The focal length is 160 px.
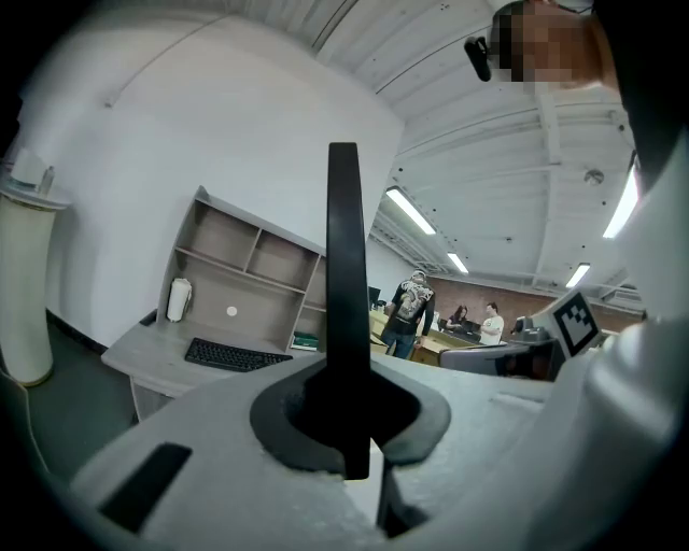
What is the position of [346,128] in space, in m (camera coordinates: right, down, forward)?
(0.008, -1.026, 0.925)

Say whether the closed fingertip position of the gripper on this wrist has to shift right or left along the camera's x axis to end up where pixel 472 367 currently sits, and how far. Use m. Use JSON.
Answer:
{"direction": "right", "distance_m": 0.127}

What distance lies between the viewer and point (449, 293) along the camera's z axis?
15.934ft

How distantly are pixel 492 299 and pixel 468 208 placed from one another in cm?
343.1

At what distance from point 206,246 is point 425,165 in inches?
97.05

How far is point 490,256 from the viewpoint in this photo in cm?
311.0

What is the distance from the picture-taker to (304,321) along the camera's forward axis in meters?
0.948

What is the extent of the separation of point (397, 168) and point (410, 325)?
2.166 meters

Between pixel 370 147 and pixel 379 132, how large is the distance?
0.227 m

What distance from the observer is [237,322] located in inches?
28.97

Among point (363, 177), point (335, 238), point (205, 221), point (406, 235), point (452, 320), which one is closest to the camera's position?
point (335, 238)

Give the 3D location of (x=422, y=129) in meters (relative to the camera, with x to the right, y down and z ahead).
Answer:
(0.852, -1.584, 1.338)

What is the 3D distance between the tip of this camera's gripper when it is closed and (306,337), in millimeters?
871

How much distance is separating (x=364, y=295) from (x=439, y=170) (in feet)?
8.325

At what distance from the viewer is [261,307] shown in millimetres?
798

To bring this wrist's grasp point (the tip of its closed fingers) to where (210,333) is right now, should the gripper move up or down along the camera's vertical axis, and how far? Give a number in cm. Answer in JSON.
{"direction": "down", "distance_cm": 22.9}

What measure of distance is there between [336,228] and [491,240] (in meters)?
3.909

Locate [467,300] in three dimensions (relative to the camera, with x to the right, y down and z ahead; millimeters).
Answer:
(3850, 865, 4365)

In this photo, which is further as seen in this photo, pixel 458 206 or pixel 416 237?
pixel 416 237

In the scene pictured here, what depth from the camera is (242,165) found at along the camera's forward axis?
0.649 m

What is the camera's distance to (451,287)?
4.856m

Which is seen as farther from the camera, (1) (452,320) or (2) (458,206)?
(1) (452,320)

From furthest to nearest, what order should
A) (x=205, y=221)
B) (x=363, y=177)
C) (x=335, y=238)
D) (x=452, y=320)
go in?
1. (x=452, y=320)
2. (x=363, y=177)
3. (x=205, y=221)
4. (x=335, y=238)

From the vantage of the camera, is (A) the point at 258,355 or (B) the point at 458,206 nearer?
(A) the point at 258,355

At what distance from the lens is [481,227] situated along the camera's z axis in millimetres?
2404

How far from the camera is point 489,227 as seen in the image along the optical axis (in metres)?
2.292

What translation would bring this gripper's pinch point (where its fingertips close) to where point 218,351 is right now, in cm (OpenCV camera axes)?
(-50.6, 25.4, 39.6)
